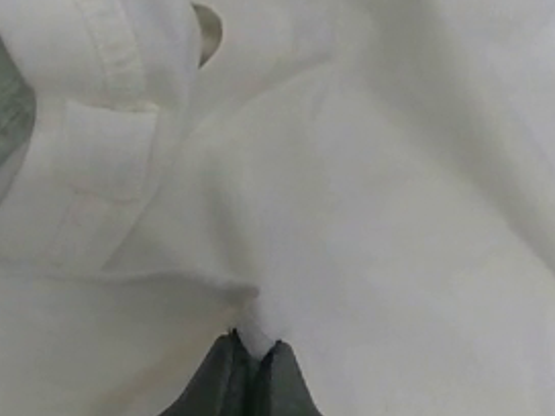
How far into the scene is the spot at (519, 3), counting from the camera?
29.9 cm
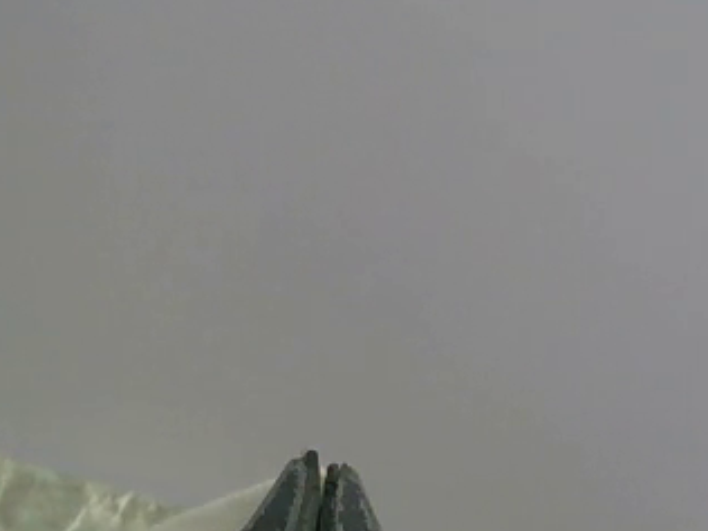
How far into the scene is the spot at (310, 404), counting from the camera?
69.4 cm
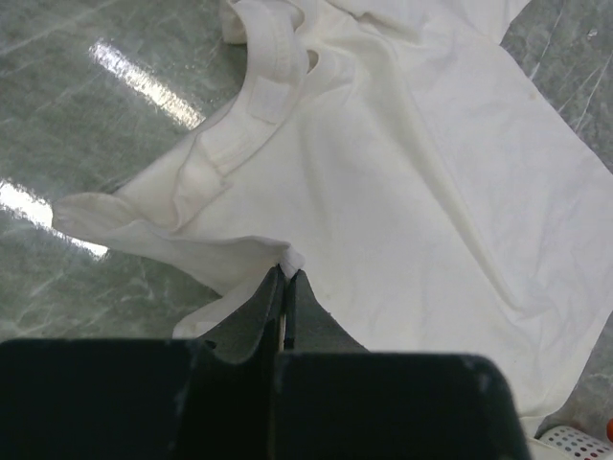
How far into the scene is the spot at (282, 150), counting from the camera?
32.2 cm
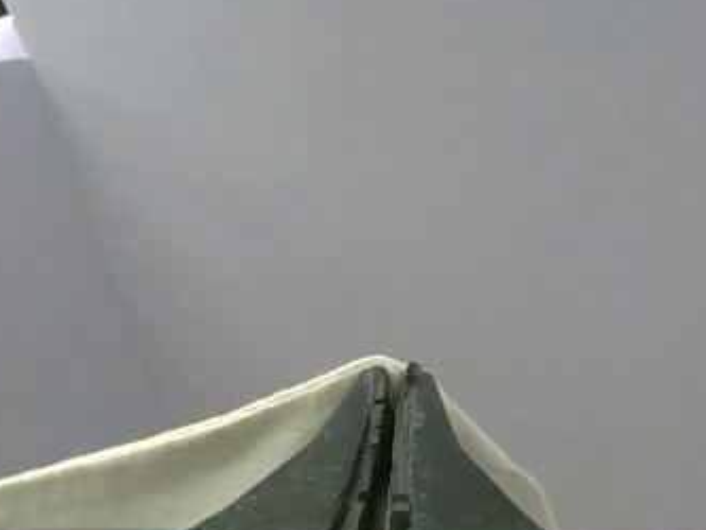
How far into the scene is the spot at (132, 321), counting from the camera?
114.3 cm
